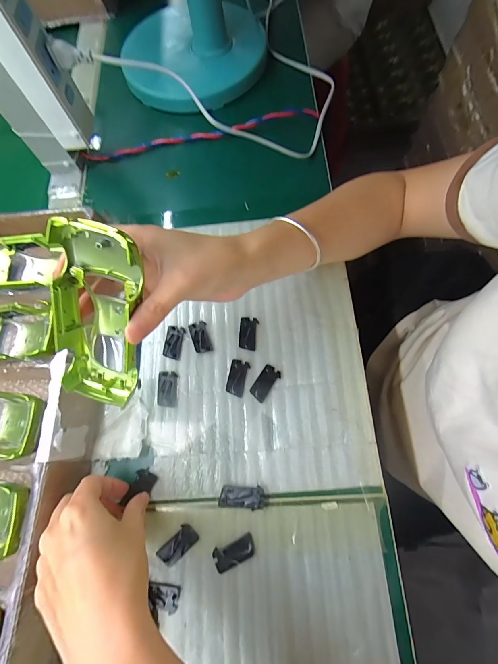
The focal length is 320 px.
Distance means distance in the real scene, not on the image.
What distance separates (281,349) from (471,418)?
0.16 meters

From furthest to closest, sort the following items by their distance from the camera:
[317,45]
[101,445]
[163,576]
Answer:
[317,45], [101,445], [163,576]

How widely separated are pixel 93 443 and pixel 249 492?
0.15 metres

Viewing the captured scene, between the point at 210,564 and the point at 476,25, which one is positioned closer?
the point at 210,564

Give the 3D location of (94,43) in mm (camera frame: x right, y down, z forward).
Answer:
(-251, -468, 524)

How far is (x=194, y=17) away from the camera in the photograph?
1.321 ft

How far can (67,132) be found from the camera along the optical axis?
35.0 cm

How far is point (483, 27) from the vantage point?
1.703 feet

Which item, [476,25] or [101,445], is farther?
[476,25]

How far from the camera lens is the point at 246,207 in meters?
0.37

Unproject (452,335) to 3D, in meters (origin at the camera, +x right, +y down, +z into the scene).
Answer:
(0.171, 0.003, 0.271)

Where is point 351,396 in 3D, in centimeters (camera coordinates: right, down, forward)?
(9.3, 5.9, 29.5)

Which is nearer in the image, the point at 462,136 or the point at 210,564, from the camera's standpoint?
the point at 210,564

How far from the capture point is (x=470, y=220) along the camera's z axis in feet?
0.84

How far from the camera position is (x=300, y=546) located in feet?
0.86

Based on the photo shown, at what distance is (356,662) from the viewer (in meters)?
0.23

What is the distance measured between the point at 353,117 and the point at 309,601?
5.352ft

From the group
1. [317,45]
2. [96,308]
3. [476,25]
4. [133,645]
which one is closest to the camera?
[133,645]

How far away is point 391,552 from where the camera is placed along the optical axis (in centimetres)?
25.7

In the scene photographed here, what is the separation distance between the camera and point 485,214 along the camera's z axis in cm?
24.6

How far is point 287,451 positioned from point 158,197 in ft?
1.11

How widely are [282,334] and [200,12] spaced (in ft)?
1.34

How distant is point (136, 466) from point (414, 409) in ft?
0.97
